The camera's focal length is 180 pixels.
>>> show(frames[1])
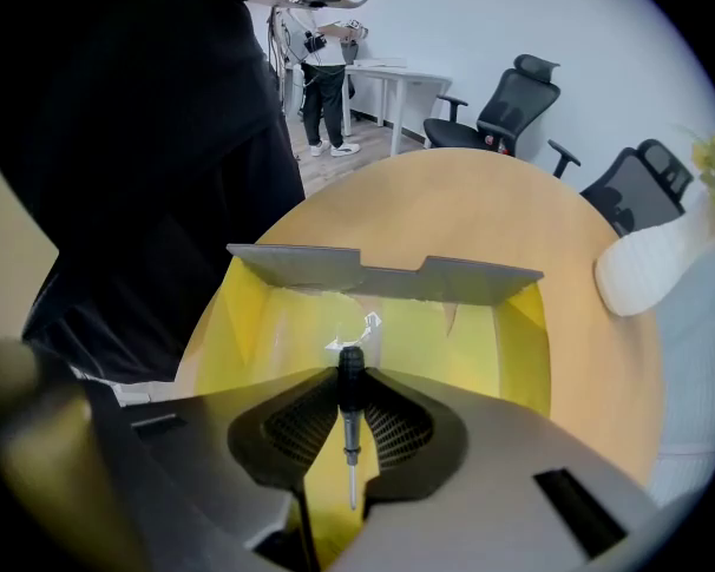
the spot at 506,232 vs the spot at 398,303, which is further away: It's the spot at 506,232.
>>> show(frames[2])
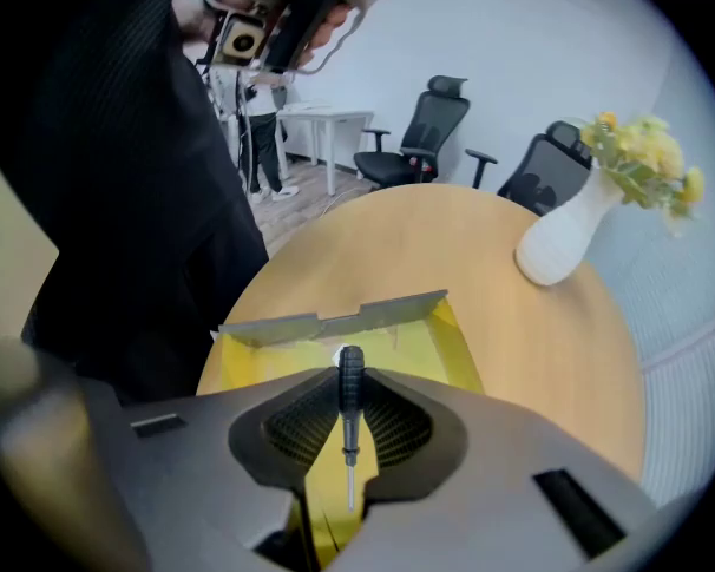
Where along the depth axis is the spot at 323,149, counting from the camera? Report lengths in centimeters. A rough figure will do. 191 centimeters.
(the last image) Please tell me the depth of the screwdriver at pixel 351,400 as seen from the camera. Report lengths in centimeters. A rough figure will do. About 10 centimeters.
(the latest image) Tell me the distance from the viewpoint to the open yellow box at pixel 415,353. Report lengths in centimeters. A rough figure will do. Close to 17 centimeters.
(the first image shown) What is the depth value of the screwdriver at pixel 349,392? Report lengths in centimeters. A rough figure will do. 10 centimeters from the camera.
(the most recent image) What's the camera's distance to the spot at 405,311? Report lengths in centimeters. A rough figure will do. I'd say 16 centimeters.
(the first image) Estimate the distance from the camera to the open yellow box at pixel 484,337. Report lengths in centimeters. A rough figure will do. Depth: 12 centimeters.
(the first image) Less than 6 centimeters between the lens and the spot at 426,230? no
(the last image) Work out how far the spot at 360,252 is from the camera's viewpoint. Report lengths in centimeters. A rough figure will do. Looks like 24 centimeters.
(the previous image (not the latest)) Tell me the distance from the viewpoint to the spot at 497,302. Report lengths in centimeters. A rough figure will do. The spot at 497,302 sits about 12 centimeters away.
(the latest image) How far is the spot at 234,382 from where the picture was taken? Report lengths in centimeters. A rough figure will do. I'd estimate 12 centimeters.
